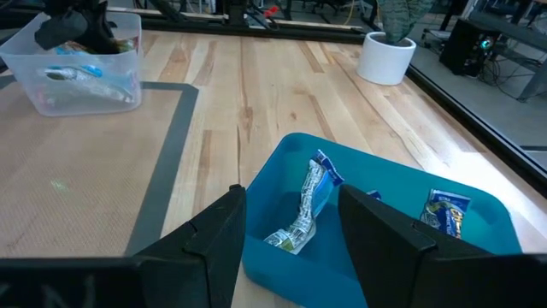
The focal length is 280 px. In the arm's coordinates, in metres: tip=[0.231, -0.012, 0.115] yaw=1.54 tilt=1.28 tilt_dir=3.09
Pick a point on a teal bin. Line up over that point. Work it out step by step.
Teal bin: at (479, 213)
Going straight down, the gripper lands: below the image
Error right in the image ≈ 0.162 m
Error up in the image ≈ 0.073 m
Image right, in the arm's axes = (cos(yaw), sin(yaw)) = (cos(1.54), sin(1.54)) = (0.031, 1.000)
Image up, in the arm's axes = (-sin(yaw), cos(yaw)) = (-1.000, 0.031)
Move = error right · image right + error up · image up = 0.162 · (0.031, 1.000) + 0.073 · (-1.000, 0.031) = (-0.068, 0.164) m
Goal = tip + move = (0.231, -0.012) + (-0.068, 0.164) = (0.163, 0.152) m
Distance to move = √((-0.068)² + 0.164²) = 0.178 m
Already lined up (within 0.02 m)? 0.178 ≥ 0.02, so no
